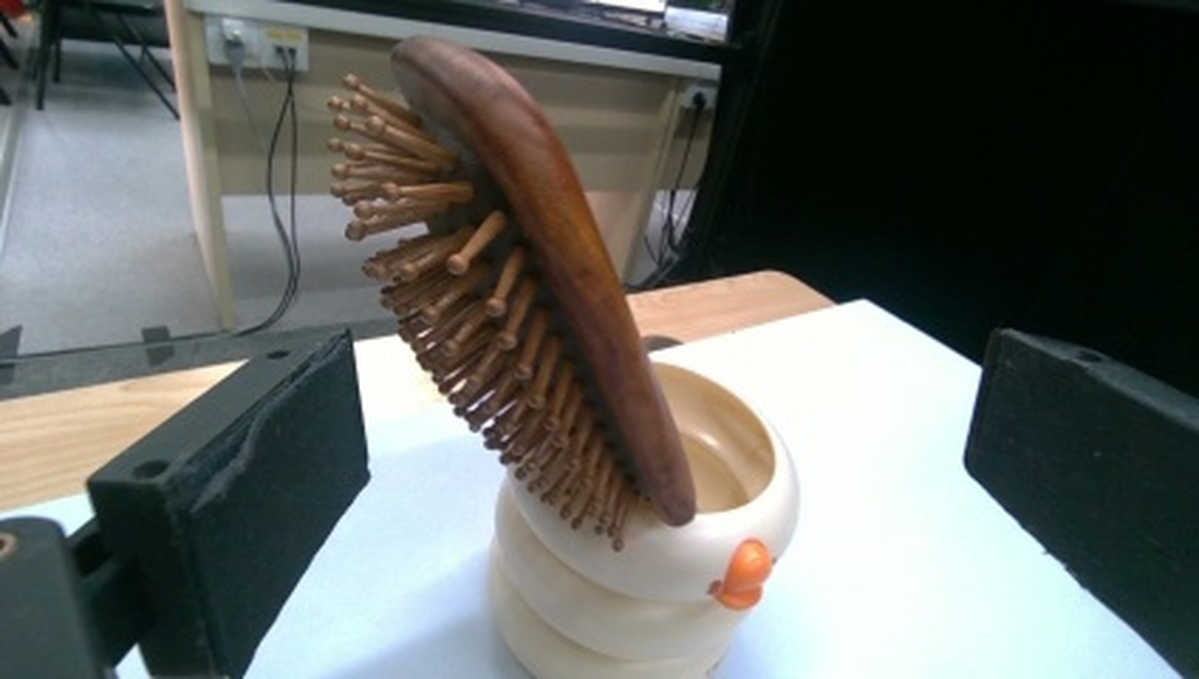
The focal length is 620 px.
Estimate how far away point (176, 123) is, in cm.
252.6
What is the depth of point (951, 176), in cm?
113.5
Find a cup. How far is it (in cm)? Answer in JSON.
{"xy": [643, 564], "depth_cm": 18.0}
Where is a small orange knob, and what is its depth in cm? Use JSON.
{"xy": [739, 575], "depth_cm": 17.9}
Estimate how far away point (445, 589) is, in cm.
25.4
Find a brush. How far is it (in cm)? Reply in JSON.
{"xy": [547, 304], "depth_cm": 11.1}
